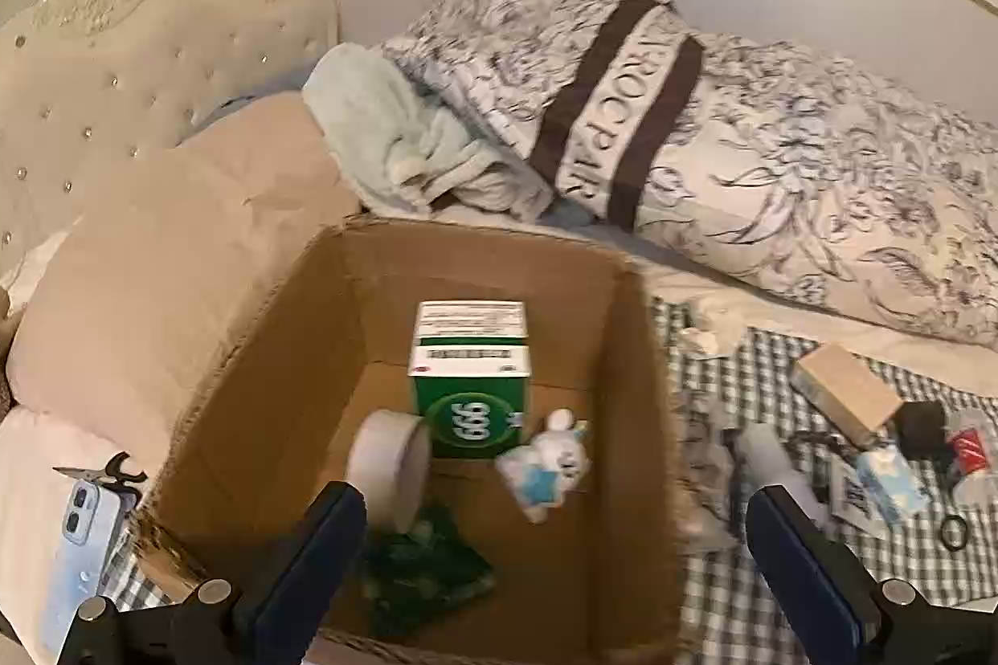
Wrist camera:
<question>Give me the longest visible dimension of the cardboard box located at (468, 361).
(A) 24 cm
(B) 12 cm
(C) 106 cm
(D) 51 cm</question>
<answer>(B)</answer>
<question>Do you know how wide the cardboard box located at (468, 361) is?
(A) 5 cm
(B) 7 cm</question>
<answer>(B)</answer>
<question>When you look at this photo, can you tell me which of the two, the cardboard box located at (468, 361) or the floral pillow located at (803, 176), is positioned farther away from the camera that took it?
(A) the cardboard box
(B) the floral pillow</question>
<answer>(B)</answer>
